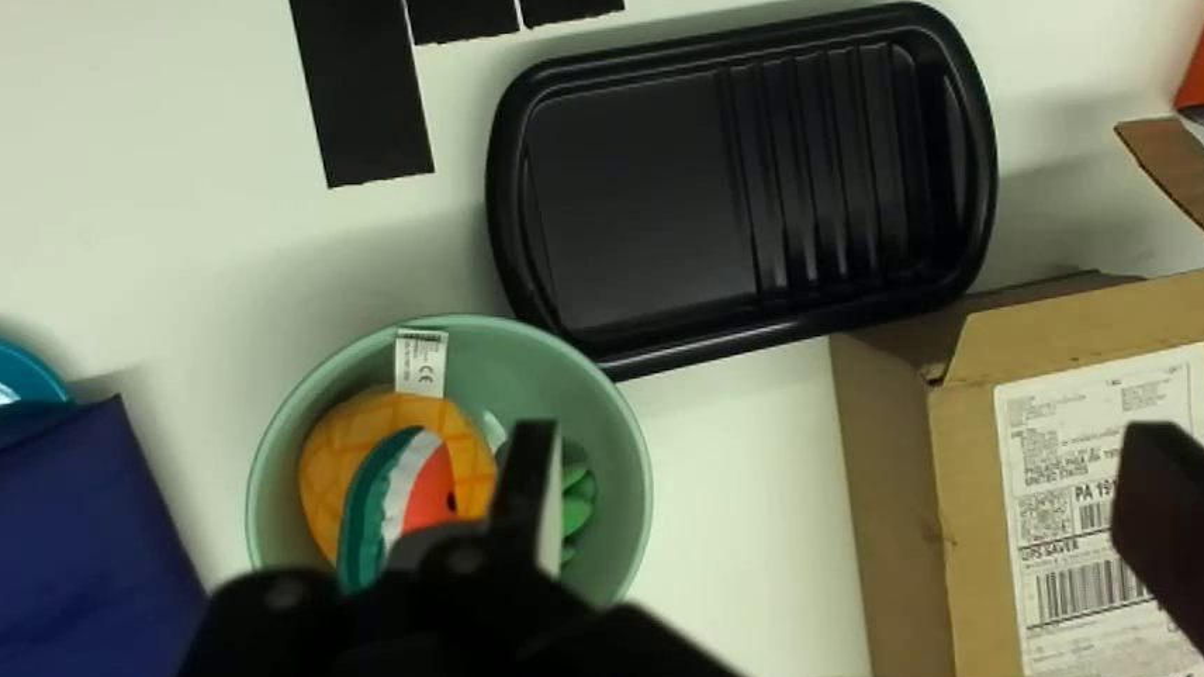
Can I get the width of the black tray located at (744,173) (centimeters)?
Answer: Approximately 15.2 cm.
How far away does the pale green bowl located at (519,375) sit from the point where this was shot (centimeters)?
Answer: About 46.8 cm from the camera.
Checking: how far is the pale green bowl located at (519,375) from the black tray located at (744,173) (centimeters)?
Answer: roughly 15.2 cm
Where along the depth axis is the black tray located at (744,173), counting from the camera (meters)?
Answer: 0.514 m or so.
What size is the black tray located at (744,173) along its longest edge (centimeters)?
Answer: Estimated 25.5 cm.
